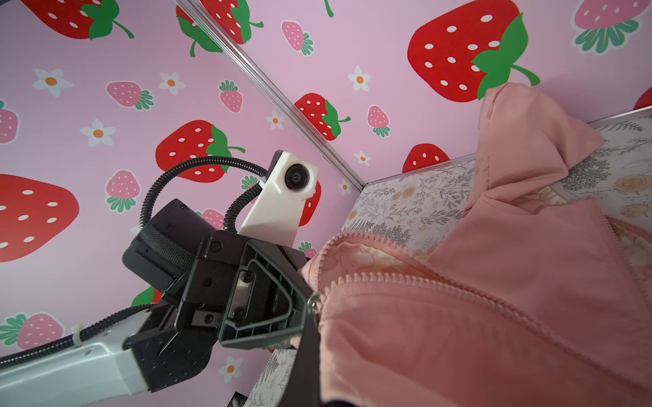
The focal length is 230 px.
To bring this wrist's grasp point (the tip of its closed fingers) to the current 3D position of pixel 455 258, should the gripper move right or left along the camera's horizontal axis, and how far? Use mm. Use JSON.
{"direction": "right", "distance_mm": 196}

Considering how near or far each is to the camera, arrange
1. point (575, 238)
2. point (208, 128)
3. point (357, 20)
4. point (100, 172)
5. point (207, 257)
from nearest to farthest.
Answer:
point (207, 257)
point (575, 238)
point (357, 20)
point (100, 172)
point (208, 128)

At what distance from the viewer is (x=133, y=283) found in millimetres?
556

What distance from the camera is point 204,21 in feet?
2.239

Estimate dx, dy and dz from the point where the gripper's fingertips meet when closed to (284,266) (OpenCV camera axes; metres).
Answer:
(-0.022, -0.012, 0.044)

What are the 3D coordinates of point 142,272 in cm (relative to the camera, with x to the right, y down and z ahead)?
(-15.4, 5.9, 19.7)

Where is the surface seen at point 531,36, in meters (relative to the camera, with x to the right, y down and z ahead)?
(0.322, -0.233, 0.350)

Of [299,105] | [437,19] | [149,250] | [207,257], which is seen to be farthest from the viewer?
[299,105]

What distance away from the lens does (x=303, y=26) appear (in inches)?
21.69

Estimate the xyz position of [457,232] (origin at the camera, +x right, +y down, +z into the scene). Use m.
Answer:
(0.205, 0.048, 0.346)

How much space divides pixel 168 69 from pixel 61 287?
0.558 meters

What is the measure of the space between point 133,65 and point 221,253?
0.717 m

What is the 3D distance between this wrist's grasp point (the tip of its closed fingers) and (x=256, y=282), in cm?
7.5

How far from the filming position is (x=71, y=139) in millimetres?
532

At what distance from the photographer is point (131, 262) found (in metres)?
0.196

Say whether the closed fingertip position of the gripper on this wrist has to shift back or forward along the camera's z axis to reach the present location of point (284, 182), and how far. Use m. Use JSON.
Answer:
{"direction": "forward", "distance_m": 0.093}

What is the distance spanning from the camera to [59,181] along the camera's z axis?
516 millimetres

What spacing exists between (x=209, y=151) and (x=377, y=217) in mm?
519

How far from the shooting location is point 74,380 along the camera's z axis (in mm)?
196

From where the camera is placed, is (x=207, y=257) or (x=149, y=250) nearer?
(x=207, y=257)

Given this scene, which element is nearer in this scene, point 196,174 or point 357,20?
point 357,20

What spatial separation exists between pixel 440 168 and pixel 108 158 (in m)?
0.823

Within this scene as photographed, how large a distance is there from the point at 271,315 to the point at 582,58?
0.529 meters

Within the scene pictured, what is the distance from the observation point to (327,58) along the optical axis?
580mm

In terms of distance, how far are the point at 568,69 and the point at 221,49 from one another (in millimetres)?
823

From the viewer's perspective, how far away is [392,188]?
687mm

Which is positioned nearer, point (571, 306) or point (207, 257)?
point (207, 257)
